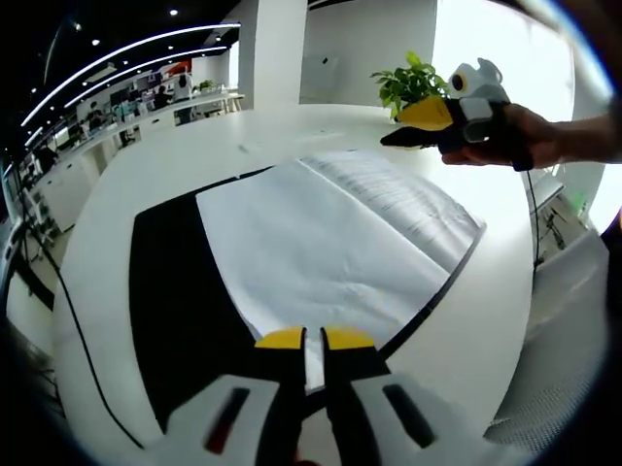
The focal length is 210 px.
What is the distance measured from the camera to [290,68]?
7.025ft

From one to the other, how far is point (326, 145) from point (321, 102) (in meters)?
3.14

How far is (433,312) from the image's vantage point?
158 mm

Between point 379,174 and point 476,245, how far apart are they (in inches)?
7.88

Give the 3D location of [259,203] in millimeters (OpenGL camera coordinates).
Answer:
(-69, 38, -256)

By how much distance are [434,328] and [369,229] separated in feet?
0.42

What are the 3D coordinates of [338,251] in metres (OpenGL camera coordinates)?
(0.025, -0.019, -0.200)

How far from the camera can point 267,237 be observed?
0.21 m

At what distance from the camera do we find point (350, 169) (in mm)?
330

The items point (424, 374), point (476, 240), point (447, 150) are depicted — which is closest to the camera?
point (424, 374)

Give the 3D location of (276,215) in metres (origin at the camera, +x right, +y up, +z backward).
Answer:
(-0.044, 0.021, -0.240)

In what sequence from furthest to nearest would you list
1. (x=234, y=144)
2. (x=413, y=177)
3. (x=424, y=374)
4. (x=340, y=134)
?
(x=340, y=134)
(x=234, y=144)
(x=413, y=177)
(x=424, y=374)

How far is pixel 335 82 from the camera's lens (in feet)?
8.22

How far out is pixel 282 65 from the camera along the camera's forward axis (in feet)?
6.72

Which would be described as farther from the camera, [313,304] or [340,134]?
[340,134]

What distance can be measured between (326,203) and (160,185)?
0.998 ft

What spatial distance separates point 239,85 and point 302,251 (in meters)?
3.16

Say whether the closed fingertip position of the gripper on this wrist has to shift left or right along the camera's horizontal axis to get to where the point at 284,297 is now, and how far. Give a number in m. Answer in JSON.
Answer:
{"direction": "left", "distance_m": 0.028}

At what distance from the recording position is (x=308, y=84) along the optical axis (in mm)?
2863

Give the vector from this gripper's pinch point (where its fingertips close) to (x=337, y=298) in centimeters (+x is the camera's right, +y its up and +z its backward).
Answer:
(1.7, 0.4, -4.8)

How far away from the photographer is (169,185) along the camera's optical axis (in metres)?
0.29

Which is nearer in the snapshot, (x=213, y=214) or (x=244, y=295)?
(x=244, y=295)

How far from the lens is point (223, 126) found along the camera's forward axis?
0.59 metres

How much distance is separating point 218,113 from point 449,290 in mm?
4213

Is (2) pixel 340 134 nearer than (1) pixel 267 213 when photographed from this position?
No

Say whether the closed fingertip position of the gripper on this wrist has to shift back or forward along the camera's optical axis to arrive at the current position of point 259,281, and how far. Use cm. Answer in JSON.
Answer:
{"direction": "forward", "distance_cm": 5.8}

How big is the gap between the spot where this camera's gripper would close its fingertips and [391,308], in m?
0.07
